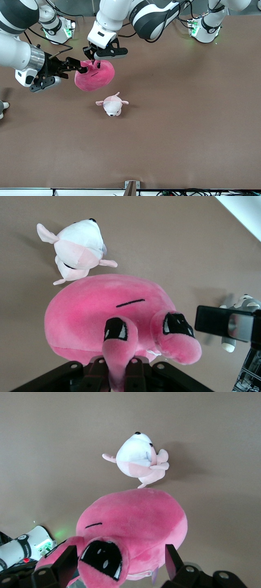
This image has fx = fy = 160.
The toy @ <106, 314> lies at roughly 16.6 cm from the camera.
Relative to the camera, point <18, 224> sits at a depth of 39.7 cm.
Measured from the camera, the closer of point <191, 277> and point <101, 287> is point <101, 287>.
Judging by eye, point <120, 380> is 10.6 cm from the camera.
Point <214, 240> has a depth from the camera of 66.3 cm.
The distance from the camera to point <235, 332> is 19.0 cm.
Looking through the camera, point <27, 304> is about 43.5 cm away.
